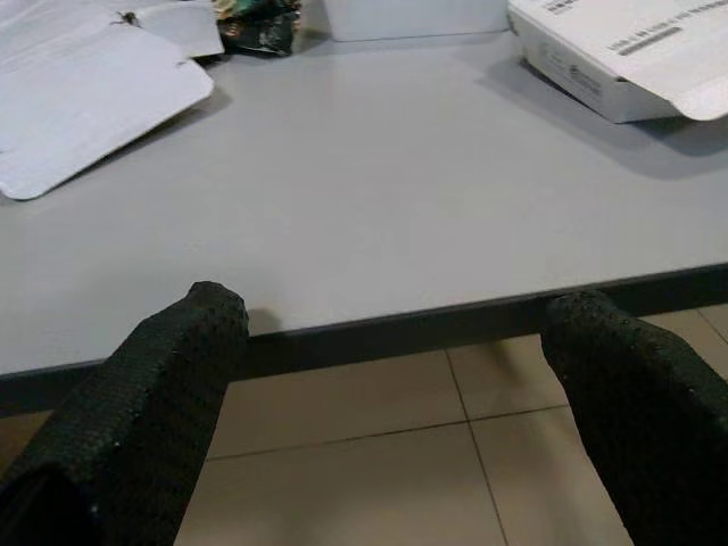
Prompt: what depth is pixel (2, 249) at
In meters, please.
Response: 0.140m

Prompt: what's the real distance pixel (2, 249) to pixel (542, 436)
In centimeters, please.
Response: 82.0cm

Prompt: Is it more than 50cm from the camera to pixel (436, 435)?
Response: Yes

